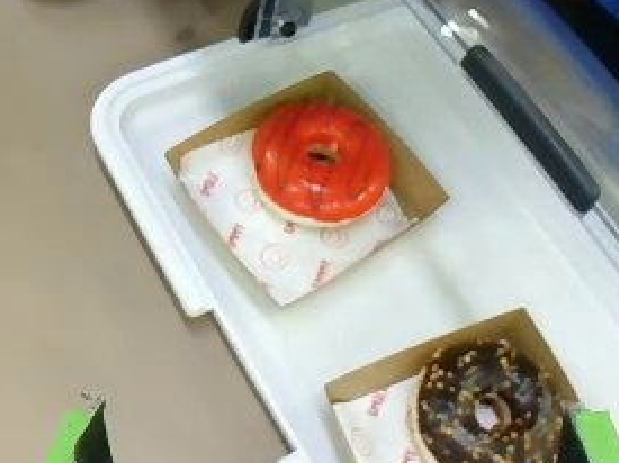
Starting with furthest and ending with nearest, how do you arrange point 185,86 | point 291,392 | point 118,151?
point 185,86, point 118,151, point 291,392

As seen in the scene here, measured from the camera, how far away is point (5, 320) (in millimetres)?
477

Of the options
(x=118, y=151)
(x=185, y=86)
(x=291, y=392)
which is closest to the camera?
(x=291, y=392)

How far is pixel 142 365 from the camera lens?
47.8cm

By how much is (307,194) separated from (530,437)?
20.2cm

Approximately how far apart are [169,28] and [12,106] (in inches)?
5.39

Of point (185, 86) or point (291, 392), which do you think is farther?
point (185, 86)

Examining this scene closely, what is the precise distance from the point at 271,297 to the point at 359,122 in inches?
5.17

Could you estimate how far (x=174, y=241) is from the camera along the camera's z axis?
1.610 feet

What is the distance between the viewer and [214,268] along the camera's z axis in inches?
19.57

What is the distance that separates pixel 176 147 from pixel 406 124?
0.563 ft

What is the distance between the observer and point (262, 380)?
1.521ft

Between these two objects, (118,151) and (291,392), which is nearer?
(291,392)

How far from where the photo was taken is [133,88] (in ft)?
1.778

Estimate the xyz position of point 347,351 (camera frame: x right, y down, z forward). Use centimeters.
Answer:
(2.3, 7.4, 49.7)

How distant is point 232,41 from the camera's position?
570mm

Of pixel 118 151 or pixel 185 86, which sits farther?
pixel 185 86

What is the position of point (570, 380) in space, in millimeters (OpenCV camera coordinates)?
(170, 99, 509)

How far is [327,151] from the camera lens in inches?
20.83

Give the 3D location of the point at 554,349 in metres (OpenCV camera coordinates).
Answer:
(0.162, 0.079, 0.519)

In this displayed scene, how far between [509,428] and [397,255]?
0.139m

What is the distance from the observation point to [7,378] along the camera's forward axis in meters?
0.460

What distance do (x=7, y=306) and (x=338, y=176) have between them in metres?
0.224
